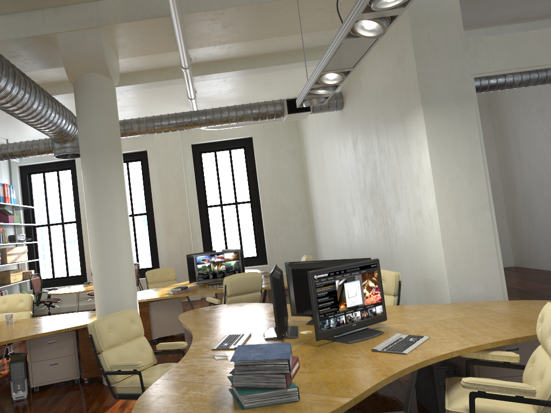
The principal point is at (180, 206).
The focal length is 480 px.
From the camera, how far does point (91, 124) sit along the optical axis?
571 centimetres

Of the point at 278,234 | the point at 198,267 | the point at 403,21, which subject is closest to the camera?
the point at 403,21

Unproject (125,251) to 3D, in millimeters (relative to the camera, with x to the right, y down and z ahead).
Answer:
(-658, 543, 5699)

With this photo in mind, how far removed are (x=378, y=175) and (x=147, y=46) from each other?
3660 mm

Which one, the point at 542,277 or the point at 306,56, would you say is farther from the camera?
the point at 542,277

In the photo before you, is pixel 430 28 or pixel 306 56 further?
pixel 306 56

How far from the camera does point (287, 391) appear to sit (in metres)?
2.48

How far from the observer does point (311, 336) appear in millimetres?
3806

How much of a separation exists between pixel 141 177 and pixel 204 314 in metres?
14.2

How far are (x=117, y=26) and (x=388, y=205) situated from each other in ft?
13.9

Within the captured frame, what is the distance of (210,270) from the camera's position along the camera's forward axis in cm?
816

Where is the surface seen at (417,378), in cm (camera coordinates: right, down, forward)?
(203, 147, 408)

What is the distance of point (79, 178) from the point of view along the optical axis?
12.5m

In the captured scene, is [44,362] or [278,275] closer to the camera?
[278,275]

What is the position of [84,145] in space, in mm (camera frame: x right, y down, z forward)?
(-1157, -736, 5753)

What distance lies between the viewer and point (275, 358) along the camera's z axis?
2.51 meters

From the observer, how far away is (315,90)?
178 inches

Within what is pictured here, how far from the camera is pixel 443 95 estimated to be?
514cm

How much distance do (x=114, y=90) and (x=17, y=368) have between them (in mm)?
3501

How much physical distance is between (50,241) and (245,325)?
9.21 metres

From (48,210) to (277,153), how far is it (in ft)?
20.5

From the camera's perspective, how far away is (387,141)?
20.5 feet

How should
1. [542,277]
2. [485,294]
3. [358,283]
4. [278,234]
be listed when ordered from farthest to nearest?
[278,234] > [542,277] > [485,294] > [358,283]
